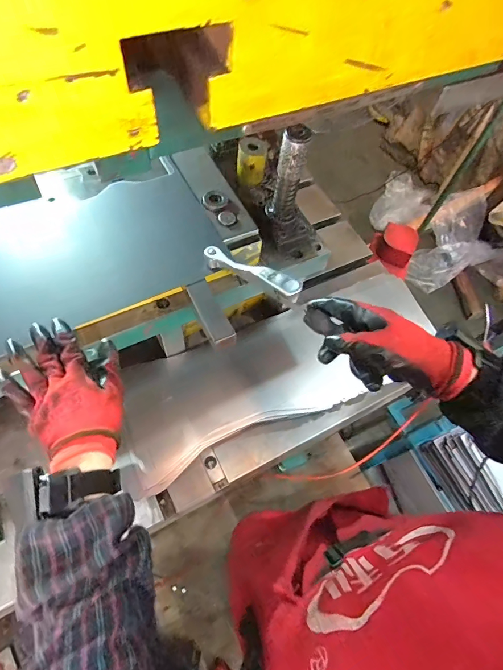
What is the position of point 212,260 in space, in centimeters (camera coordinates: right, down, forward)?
(-5.2, -9.9, 49.8)

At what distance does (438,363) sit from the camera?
34.3 cm

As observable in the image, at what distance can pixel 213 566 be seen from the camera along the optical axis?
1.162m

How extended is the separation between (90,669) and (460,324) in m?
2.421

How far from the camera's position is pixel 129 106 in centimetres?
13.5

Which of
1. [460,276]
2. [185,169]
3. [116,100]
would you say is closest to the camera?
[116,100]

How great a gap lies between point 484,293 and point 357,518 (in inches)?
88.12

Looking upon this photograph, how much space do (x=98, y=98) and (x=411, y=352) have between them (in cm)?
32.0

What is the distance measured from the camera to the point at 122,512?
32.9 centimetres

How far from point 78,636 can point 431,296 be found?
239.1 centimetres

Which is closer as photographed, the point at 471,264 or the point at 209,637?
the point at 209,637

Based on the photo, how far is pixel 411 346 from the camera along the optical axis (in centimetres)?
36.0

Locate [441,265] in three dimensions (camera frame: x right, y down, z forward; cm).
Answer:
(114.0, -41.4, 225.7)

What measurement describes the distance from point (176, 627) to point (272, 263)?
1.055 meters

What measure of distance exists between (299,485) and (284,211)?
1022 mm

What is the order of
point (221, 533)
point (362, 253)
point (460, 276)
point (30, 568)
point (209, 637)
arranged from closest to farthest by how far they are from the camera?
1. point (30, 568)
2. point (362, 253)
3. point (209, 637)
4. point (221, 533)
5. point (460, 276)

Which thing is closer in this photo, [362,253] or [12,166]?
[12,166]

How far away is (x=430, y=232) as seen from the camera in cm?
217.3

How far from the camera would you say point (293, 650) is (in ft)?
0.842

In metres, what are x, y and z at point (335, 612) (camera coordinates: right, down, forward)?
(0.057, 0.189, 0.256)

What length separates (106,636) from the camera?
0.284 meters

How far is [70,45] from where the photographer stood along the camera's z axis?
11.2cm

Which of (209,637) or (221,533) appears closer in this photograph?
(209,637)
